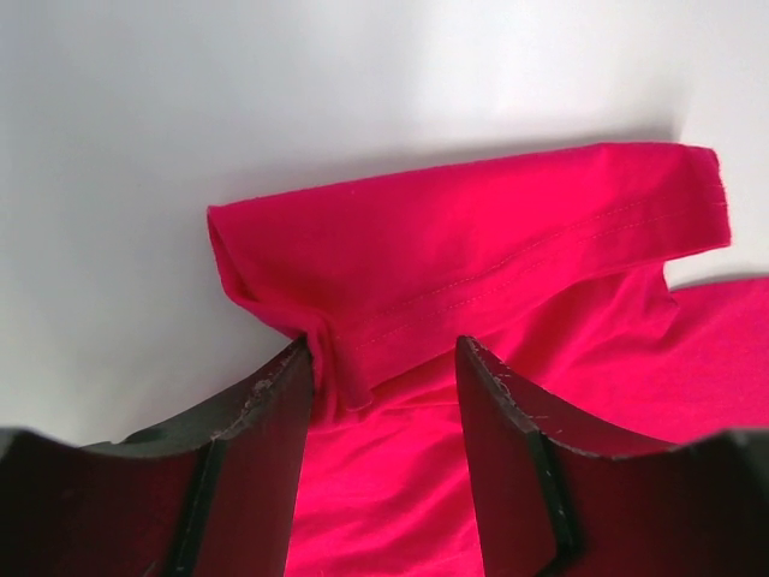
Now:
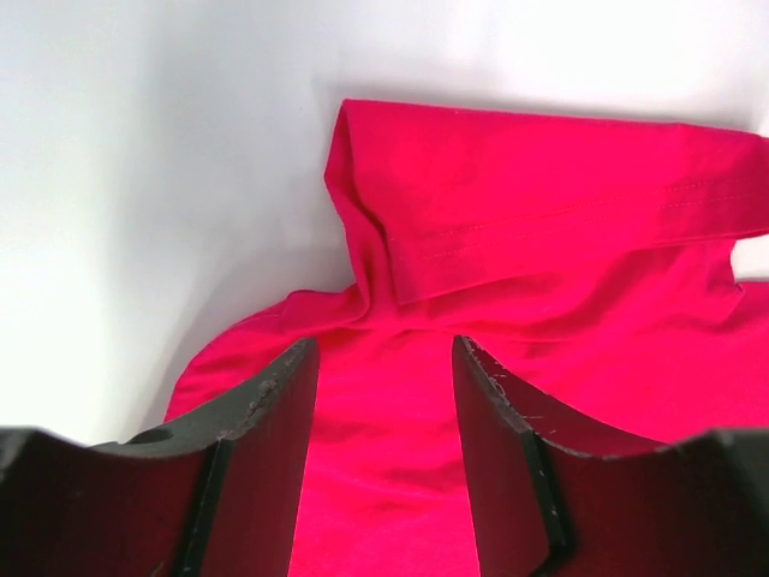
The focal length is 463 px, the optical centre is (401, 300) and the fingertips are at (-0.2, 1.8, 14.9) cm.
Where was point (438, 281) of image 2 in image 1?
[374, 369]
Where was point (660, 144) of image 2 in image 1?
[586, 169]
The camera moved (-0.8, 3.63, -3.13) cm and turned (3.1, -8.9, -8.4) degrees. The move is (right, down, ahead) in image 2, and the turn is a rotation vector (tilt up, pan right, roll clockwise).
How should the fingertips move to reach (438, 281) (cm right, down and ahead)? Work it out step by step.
Same point in image 1: (374, 369)
Lens distortion: small
With the camera's turn undone = (374, 369) rotated by (-3.1, 8.9, 8.4) degrees = (434, 395)
Parallax in y = 395 − 281 = 114 px
Pixels from centre = 395 − 300 = 95 px
Depth = (focal length × move down − pixels from centre × move ahead) ÷ parallax = (463 × 3.63 − 95 × (-3.13)) ÷ 114 = (1680.69 − (-297.35)) ÷ 114 = 1978.04 ÷ 114 = 17.4 cm
Right of the camera = (x − centre x) × depth ÷ focal length = (438 − 401) × 17.4 ÷ 463 = 1.4 cm
Down from the camera = (y − centre y) × depth ÷ focal length = (281 − 300) × 17.4 ÷ 463 = -0.7 cm
From the fingertips = (right, down, depth) − fingertips = (1.4, -0.7, 17.4) − (-0.2, 1.8, 14.9) = (1.6, -2.5, 2.5) cm
Is that point where the fingertips would close? no
